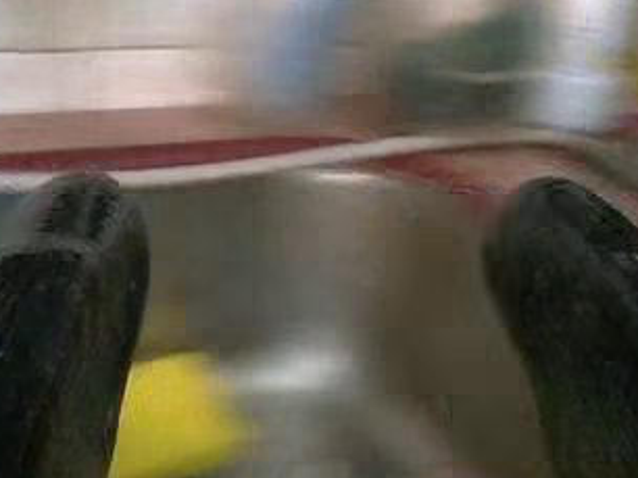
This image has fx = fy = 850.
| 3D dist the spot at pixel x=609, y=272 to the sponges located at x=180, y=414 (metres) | 0.387 |
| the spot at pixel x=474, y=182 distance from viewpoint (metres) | 0.442 |
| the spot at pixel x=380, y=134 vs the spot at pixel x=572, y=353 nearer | spot at pixel x=572, y=353 |
